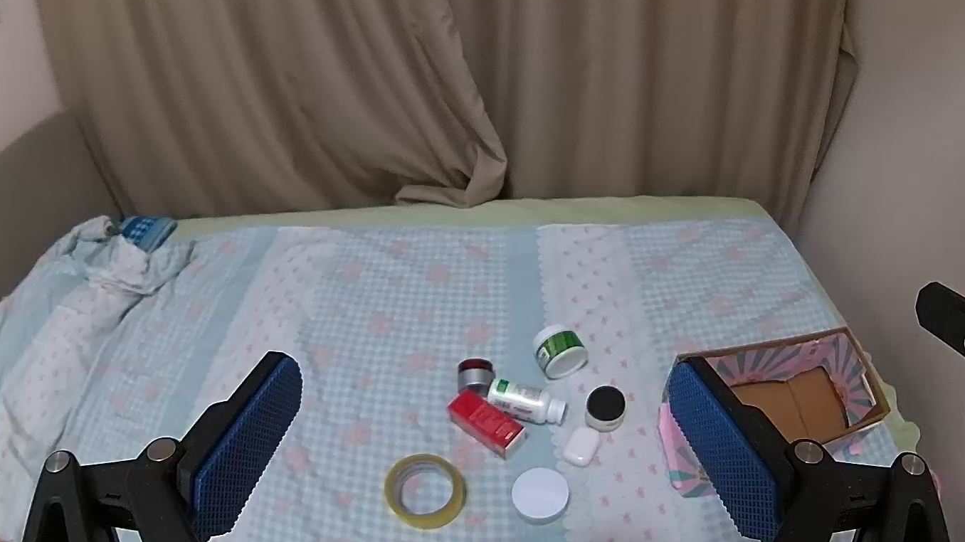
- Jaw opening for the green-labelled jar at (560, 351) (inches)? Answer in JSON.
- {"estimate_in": 3.0}
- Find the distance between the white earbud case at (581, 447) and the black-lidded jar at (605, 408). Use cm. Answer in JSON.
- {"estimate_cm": 6.9}
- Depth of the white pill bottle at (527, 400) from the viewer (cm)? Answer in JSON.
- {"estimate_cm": 60.2}
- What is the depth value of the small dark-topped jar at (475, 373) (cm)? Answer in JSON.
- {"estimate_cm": 64.5}
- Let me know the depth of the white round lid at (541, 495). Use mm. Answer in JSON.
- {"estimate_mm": 523}
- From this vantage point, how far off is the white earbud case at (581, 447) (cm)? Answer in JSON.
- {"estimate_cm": 58.3}
